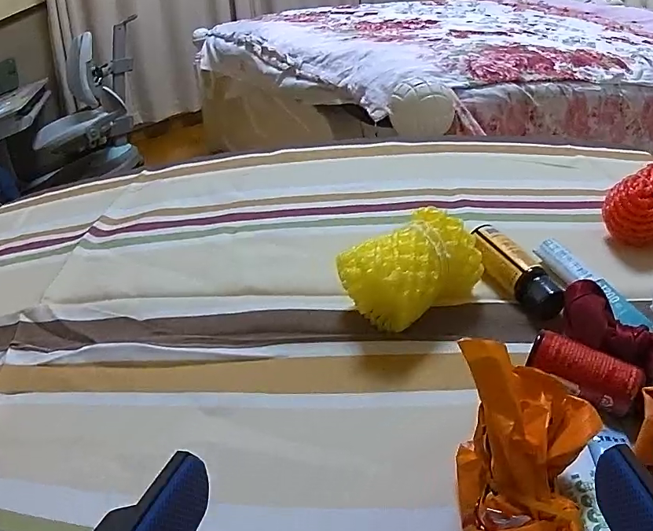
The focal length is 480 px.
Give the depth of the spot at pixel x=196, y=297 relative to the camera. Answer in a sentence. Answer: From the lens, the spot at pixel x=196, y=297 is about 288 millimetres away.
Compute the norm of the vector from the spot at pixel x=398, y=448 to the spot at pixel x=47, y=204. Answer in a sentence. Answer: Measured in 3D, the distance from the spot at pixel x=398, y=448 to the spot at pixel x=47, y=204 is 476 millimetres.
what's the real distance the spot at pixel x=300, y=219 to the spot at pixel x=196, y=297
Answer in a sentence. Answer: The spot at pixel x=300, y=219 and the spot at pixel x=196, y=297 sit about 102 millimetres from each other.
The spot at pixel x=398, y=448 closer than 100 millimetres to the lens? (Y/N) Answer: N
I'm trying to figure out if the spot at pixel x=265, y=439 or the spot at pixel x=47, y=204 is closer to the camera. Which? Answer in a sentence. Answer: Comparing the spot at pixel x=265, y=439 with the spot at pixel x=47, y=204, the nearer to the camera is the spot at pixel x=265, y=439.
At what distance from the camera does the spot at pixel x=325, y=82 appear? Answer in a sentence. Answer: The range from the camera to the spot at pixel x=325, y=82 is 830 millimetres.
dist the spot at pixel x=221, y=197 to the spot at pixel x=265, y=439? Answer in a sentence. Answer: The distance of the spot at pixel x=221, y=197 from the spot at pixel x=265, y=439 is about 252 millimetres.
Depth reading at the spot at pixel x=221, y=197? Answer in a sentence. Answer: Seen from the camera, the spot at pixel x=221, y=197 lies at a depth of 403 millimetres.
